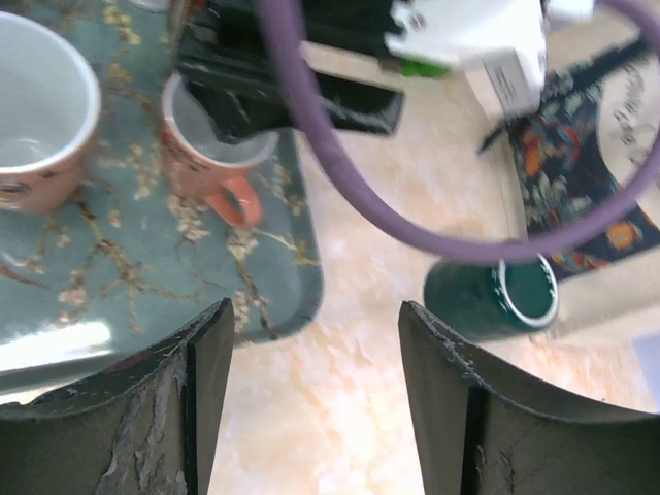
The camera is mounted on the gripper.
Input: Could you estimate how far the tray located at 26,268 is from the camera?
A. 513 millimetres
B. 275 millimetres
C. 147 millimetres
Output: B.
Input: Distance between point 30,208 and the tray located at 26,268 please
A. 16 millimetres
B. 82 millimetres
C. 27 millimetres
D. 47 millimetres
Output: D.
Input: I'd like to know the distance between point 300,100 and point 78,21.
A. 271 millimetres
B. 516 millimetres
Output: A.
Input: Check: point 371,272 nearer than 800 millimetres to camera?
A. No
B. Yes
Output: B.
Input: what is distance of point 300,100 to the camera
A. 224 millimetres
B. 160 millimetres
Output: B.
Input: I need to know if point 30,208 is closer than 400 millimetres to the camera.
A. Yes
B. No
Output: A.
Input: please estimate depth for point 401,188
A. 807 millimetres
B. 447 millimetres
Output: B.
